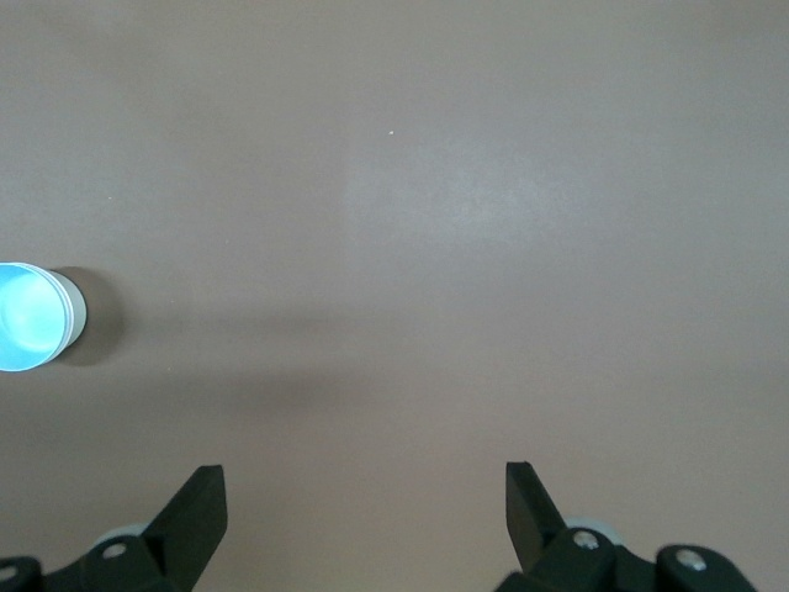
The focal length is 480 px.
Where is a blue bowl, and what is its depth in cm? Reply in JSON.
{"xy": [17, 316], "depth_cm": 52.9}
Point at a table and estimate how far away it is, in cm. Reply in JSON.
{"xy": [365, 481], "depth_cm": 60.4}
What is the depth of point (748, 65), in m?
0.560
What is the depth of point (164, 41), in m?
0.542
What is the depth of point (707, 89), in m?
0.561
